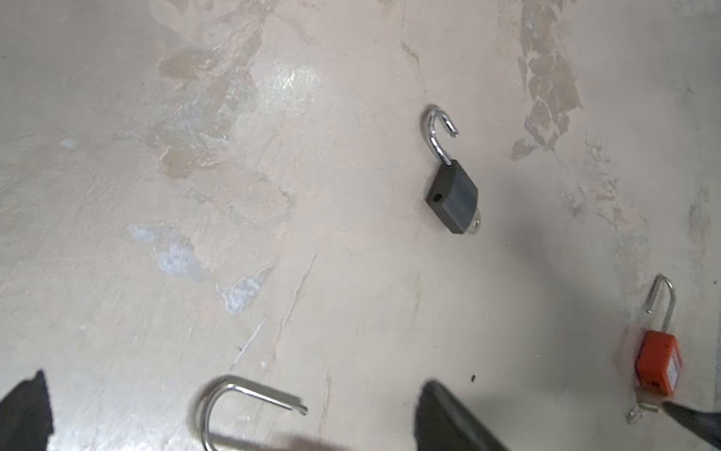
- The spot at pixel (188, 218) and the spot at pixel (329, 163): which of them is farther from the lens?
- The spot at pixel (329, 163).
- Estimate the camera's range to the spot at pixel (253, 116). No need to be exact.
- Roughly 197 millimetres.
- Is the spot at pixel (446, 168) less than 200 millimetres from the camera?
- No.
